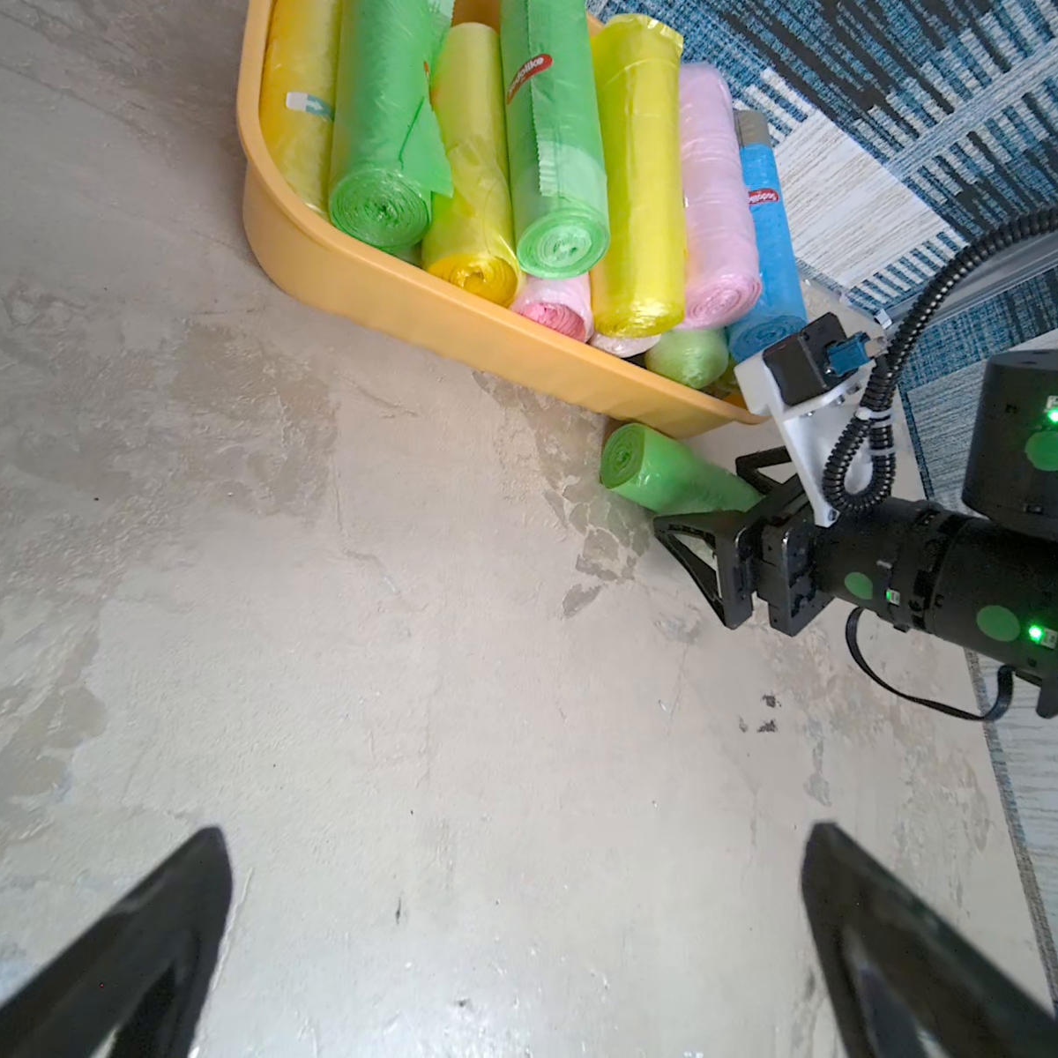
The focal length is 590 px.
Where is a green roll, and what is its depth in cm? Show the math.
Location: (557, 170)
Endpoints: (508, 141), (600, 134)
Apparent size = sqrt((600 - 508)**2 + (141 - 134)**2) = 92 px
Physical size ~ 4.0 cm
Depth = focal length * physical size / apparent size = 590 * 4.0 / 92 = 25.7 cm
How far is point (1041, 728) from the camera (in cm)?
60.7
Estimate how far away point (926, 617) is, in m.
0.28
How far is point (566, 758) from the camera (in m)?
0.31
